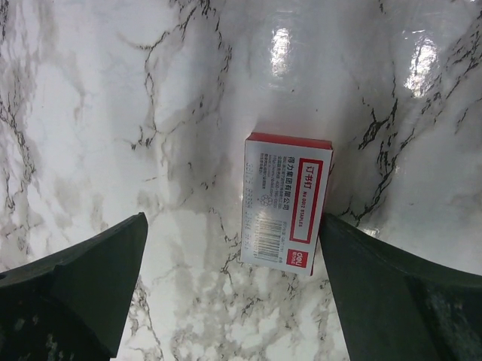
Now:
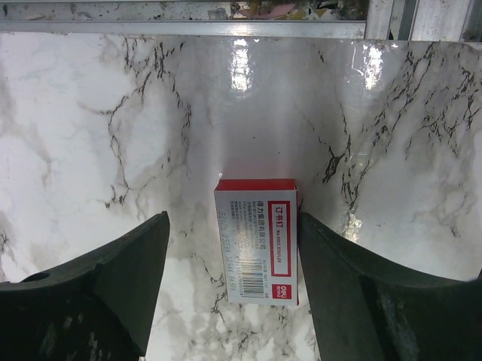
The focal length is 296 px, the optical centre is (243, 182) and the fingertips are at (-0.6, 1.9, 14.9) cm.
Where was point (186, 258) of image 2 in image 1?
[204, 212]
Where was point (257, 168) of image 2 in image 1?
[292, 125]
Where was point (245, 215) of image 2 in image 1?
[273, 170]
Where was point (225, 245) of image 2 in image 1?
[247, 200]
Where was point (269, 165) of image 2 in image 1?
[305, 122]
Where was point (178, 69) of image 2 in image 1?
[224, 7]
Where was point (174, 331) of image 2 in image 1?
[180, 286]
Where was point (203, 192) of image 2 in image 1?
[231, 143]
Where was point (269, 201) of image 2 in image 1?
[302, 158]
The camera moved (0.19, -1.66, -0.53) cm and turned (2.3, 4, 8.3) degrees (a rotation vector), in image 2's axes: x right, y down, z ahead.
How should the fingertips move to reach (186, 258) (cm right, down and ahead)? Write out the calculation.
Match in image 1: (204, 212)
Lens distortion: small
Corrected for the turn = (204, 212) rotated by (-2.3, -4, -8.3) degrees = (188, 231)
Shift in y = 231 − 258 = -27 px
Pixels from centre = 231 − 182 = 49 px
Depth = (focal length × move down − pixels from centre × move ahead) ÷ shift = (296 × (-1.66) − 49 × (-0.53)) ÷ (-27) = (-491.36 − (-25.97)) ÷ (-27) = -465.39 ÷ (-27) = 17.2 cm
Right of the camera = (x − centre x) × depth ÷ focal length = (186 − 243) × 17.2 ÷ 296 = -3.3 cm
Down from the camera = (y − centre y) × depth ÷ focal length = (258 − 182) × 17.2 ÷ 296 = 4.4 cm
Offset = (right, down, depth) − fingertips = (-3.3, 4.4, 17.2) − (-0.6, 1.9, 14.9) = (-2.7, 2.5, 2.3) cm
Is that point where the fingertips would close? no
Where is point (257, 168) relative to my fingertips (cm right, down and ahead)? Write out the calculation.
Match in image 1: (292, 125)
Lens distortion: small
Corrected for the turn = (292, 125) rotated by (-2.3, -4, -8.3) degrees = (263, 133)
Shift in y = 133 − 168 = -35 px
Pixels from centre = 133 − 182 = -49 px
Depth = (focal length × move down − pixels from centre × move ahead) ÷ shift = (296 × (-1.66) − (-49) × (-0.53)) ÷ (-35) = (-491.36 − 25.97) ÷ (-35) = -517.33 ÷ (-35) = 14.8 cm
Right of the camera = (x − centre x) × depth ÷ focal length = (257 − 243) × 14.8 ÷ 296 = 0.7 cm
Down from the camera = (y − centre y) × depth ÷ focal length = (168 − 182) × 14.8 ÷ 296 = -0.7 cm
Offset = (right, down, depth) − fingertips = (0.7, -0.7, 14.8) − (-0.6, 1.9, 14.9) = (1.3, -2.6, -0.1) cm
Is that point where the fingertips would close? no
